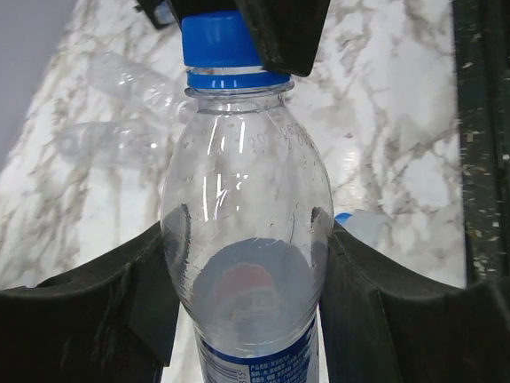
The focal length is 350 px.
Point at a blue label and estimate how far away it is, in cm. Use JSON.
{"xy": [294, 364], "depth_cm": 11.4}
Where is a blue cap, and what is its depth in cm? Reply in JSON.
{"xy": [215, 38], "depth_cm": 8.6}
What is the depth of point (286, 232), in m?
0.10
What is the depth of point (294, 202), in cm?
9.9
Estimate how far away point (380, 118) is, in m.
0.38
